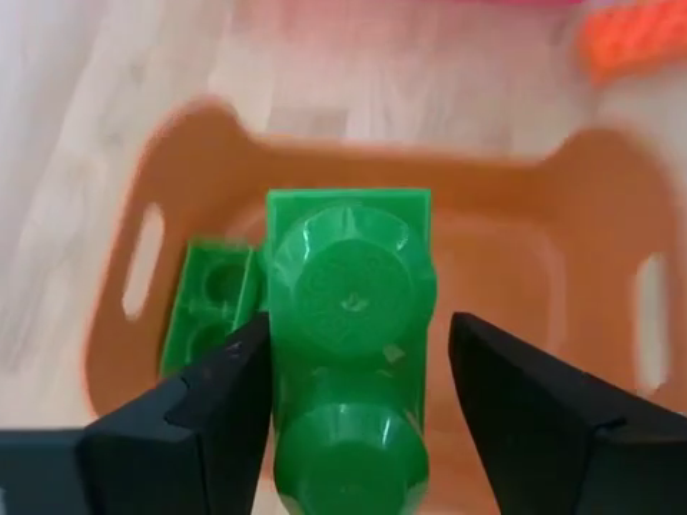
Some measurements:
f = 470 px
- Could you check if the spot at pixel (168, 261) is closer to the camera than 9 cm? Answer yes or no.
- no
- Which lies at a shorter distance from the camera: the spot at pixel (451, 265) or the spot at pixel (538, 475)?
- the spot at pixel (538, 475)
- How much distance separates the camera from the green brick at (349, 309)? Round it.
- ~8 cm
- Give the depth of the spot at pixel (322, 118) relative to the camera. Round it.
- ~27 cm
- What's the depth of the spot at pixel (139, 275) in this frame? Round it.
- ~20 cm
- Checking: how far is the spot at pixel (70, 288) from my camera right now? Round it.
- ~26 cm
- What's the camera's distance to the spot at pixel (566, 49)? Round it.
- ~27 cm
